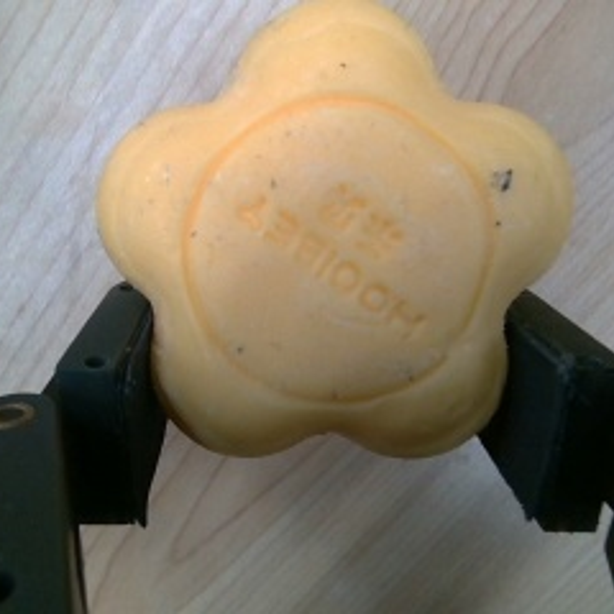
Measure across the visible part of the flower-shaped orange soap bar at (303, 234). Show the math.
Actual size ≈ 5.7 cm
Opposite edges: (154, 117), (499, 387)
Size in pixels = √((499 - 154)² + (387 - 117)²) = 438 px
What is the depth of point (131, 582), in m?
0.14
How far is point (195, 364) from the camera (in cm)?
6.9
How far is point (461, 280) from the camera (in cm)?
6.4
